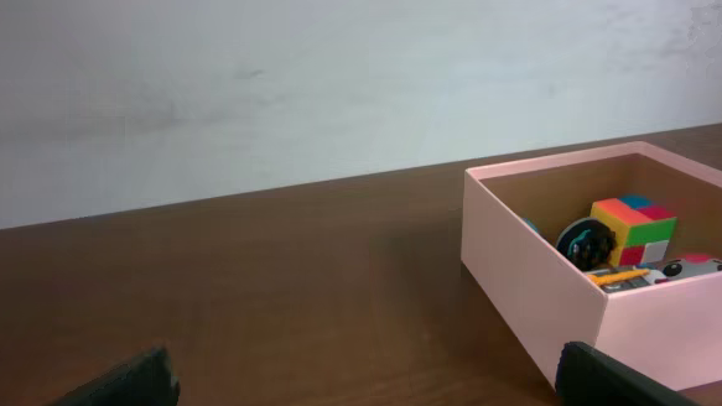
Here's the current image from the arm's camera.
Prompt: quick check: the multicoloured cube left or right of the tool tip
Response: right

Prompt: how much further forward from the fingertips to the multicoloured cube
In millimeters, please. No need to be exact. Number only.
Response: 254

